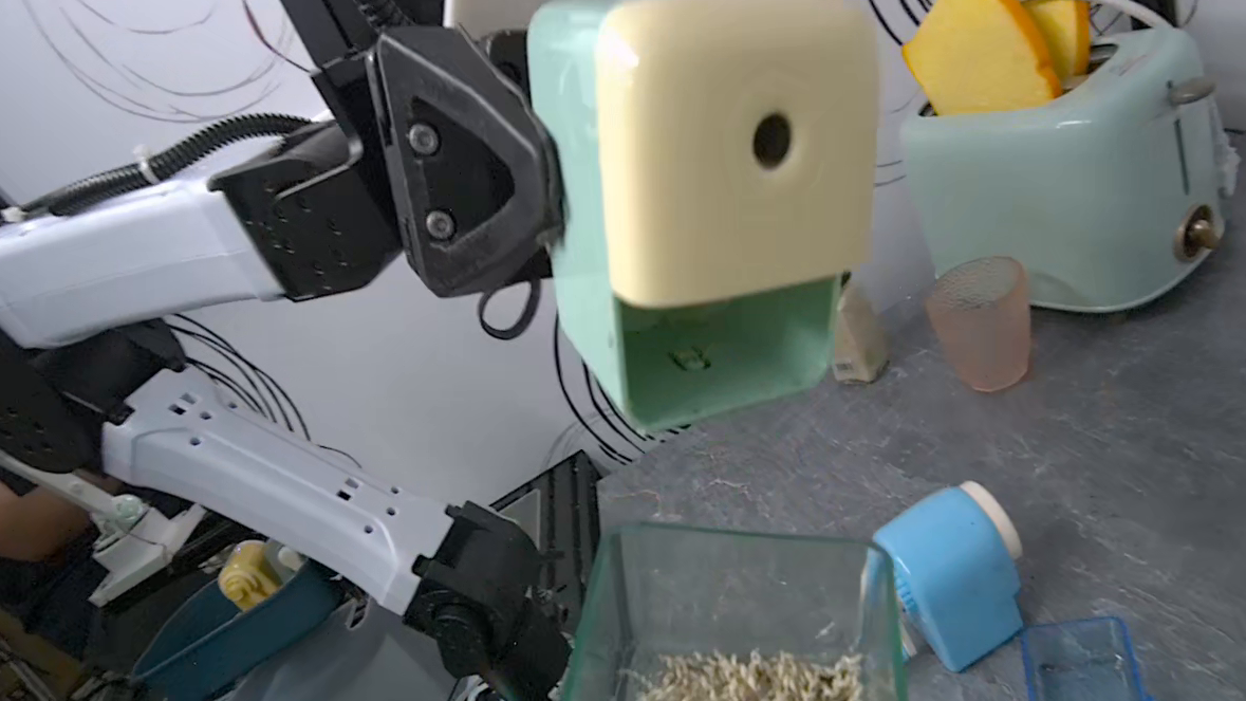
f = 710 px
open gripper how much for the pink cup? Roughly is fine. About 0.07 meters.
